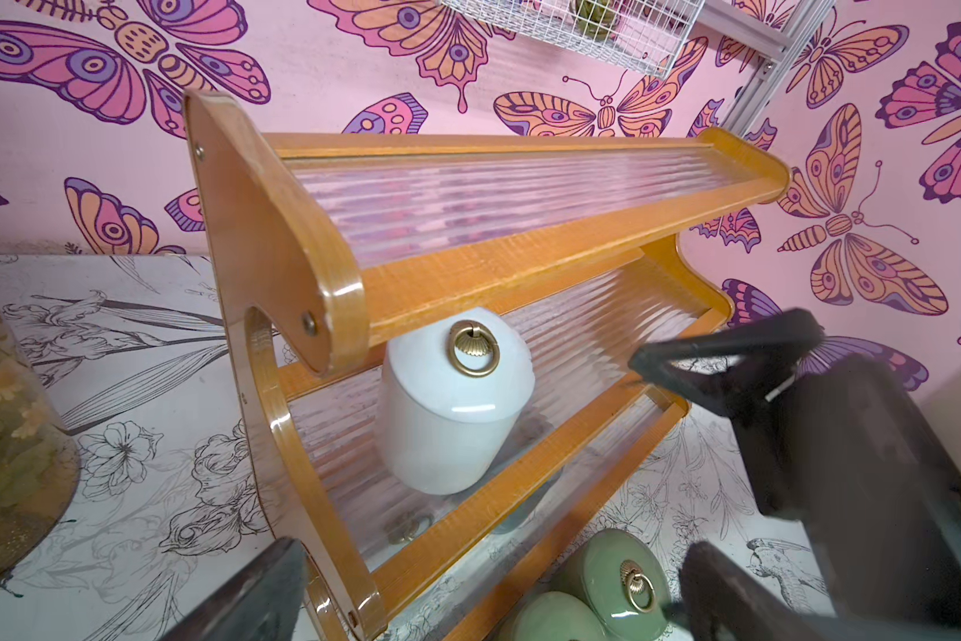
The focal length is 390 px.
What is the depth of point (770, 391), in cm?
19.5
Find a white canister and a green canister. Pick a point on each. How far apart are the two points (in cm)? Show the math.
White canister: pixel (457, 368), depth: about 17.4 cm
Green canister: pixel (612, 573), depth: about 30.3 cm
Difference across the image: about 19.1 cm
Depth difference = 30.3 - 17.4 = 12.9 cm
Total distance = sqrt(difference across the image^2 + depth difference^2) = sqrt(19.1^2 + 12.9^2) = 23.0 cm
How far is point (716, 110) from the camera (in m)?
0.743
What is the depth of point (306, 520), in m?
0.181
